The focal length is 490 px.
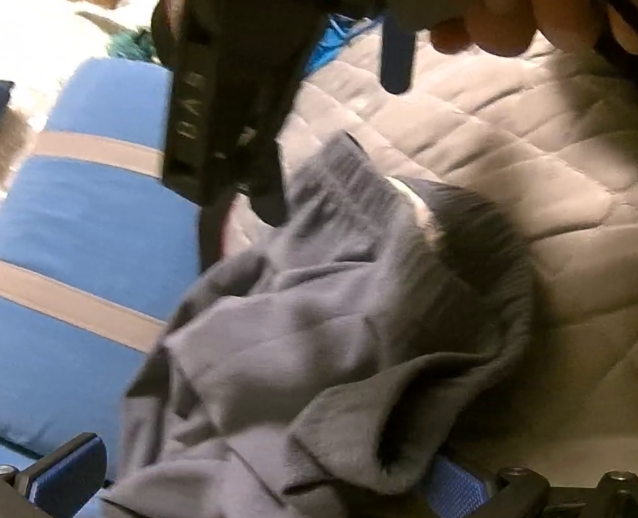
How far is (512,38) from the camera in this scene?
10.5 centimetres

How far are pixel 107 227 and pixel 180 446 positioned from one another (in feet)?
1.057

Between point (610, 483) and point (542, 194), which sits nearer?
point (610, 483)

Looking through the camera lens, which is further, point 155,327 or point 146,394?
point 155,327

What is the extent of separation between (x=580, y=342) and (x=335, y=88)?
400mm

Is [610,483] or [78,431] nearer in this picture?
[610,483]

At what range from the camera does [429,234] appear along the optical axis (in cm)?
19.2

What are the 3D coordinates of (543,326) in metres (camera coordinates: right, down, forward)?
(0.079, 0.021, 0.156)

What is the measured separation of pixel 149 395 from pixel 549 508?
16.97 inches

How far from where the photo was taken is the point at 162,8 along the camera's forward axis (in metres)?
0.650

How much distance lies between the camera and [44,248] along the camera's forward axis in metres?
0.559

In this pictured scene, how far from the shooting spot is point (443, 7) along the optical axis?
0.107m

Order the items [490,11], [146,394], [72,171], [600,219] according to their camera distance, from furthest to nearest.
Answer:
[72,171] → [146,394] → [600,219] → [490,11]

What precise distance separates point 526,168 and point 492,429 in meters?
0.108

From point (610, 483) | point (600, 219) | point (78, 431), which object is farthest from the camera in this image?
point (78, 431)

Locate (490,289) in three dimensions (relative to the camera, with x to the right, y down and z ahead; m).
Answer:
(0.062, 0.010, 0.169)

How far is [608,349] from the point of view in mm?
131

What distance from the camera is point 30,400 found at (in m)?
0.501

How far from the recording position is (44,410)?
502 mm

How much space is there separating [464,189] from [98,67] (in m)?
0.669

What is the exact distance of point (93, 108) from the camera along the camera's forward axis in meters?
0.638

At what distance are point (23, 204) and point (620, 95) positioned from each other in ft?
2.196

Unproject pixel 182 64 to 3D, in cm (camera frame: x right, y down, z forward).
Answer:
(-3.5, -5.3, 12.0)
